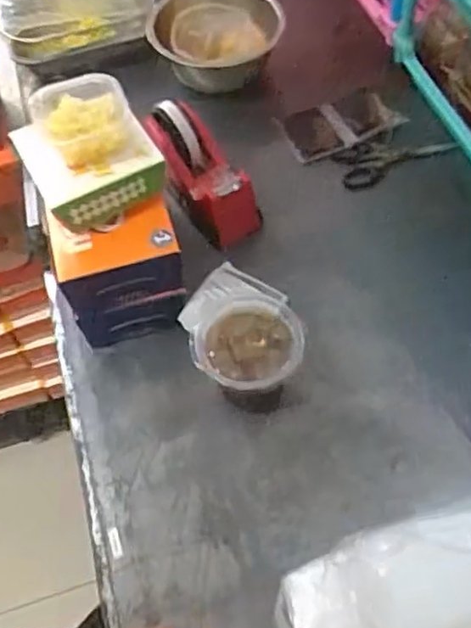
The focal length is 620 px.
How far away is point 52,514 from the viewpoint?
151.0cm

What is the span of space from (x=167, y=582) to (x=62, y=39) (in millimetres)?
706

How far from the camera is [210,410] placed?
58.7 centimetres

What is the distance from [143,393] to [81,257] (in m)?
0.146

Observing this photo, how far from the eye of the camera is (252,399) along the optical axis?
0.585m

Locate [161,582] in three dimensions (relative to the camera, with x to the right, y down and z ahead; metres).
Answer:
(-0.061, 0.224, 0.526)

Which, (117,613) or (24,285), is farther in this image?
(24,285)

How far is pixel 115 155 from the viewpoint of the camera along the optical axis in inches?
21.43

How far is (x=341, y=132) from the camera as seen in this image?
0.756 metres

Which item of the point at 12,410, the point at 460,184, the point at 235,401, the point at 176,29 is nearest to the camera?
the point at 235,401

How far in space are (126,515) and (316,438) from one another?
0.184m

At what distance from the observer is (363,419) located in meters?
0.586

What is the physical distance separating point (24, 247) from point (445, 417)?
0.728m

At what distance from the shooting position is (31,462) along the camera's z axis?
1.501 metres

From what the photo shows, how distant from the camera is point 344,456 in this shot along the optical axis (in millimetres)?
568

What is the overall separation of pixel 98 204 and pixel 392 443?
342mm

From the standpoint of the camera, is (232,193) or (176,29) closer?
(232,193)

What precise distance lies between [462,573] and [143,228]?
382 millimetres

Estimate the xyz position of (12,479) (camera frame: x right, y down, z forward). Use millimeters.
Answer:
(-529, 393, 1497)

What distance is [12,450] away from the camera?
149.5 centimetres

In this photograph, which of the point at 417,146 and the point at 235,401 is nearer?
the point at 235,401

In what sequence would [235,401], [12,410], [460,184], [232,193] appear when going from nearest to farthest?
[235,401], [232,193], [460,184], [12,410]

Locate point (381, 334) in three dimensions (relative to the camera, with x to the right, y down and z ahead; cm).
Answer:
(15.0, 2.1, 63.6)
